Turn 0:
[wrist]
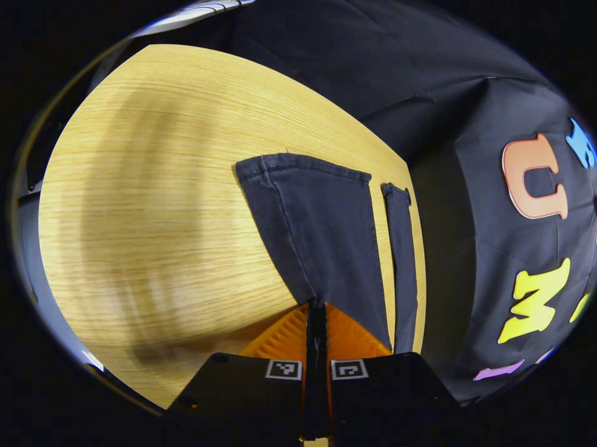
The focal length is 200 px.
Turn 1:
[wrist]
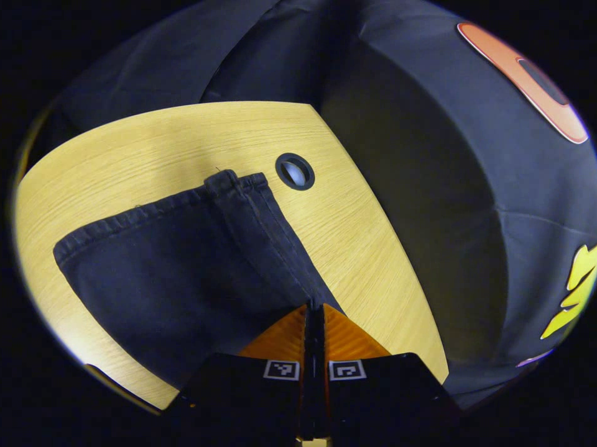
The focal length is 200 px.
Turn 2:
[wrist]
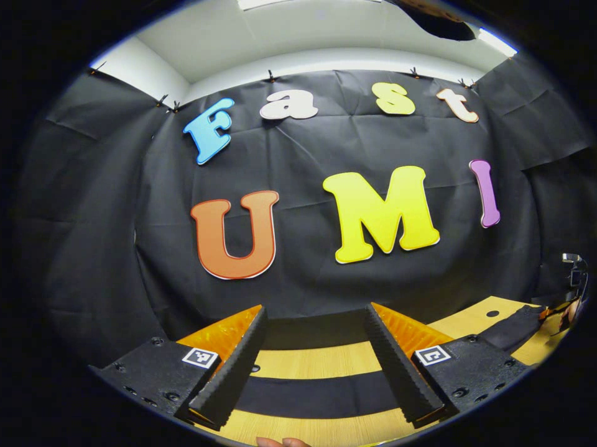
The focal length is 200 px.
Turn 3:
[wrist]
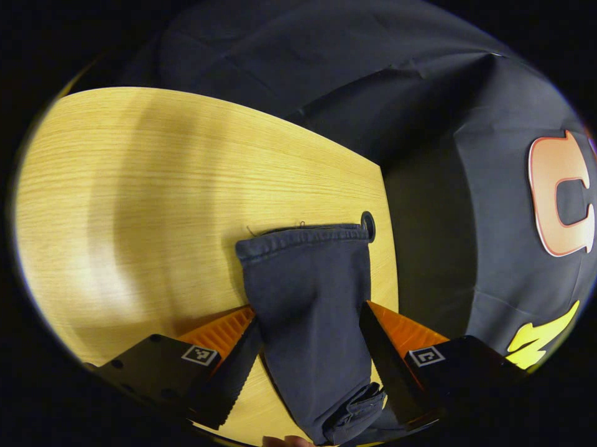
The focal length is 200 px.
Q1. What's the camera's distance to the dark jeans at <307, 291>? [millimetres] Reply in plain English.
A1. The scene depth at the dark jeans at <307, 291> is 163 millimeters.

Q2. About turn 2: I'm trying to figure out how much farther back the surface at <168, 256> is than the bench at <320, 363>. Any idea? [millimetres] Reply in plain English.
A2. Subtracting the depth of the bench at <320, 363> from that of the surface at <168, 256> gives 135 millimeters.

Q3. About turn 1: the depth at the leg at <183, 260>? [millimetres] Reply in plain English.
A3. Along the camera's viewing axis, the leg at <183, 260> is 118 millimeters out.

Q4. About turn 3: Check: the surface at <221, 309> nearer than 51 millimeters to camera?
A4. No

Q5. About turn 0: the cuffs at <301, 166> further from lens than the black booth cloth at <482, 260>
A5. No

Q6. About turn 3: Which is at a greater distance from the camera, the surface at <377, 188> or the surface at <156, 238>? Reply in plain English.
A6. Between the surface at <156, 238> and the surface at <377, 188>, the one that lies farther from the camera is the surface at <377, 188>.

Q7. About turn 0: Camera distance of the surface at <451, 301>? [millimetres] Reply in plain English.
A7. The image puts the surface at <451, 301> at a depth of 450 millimeters.

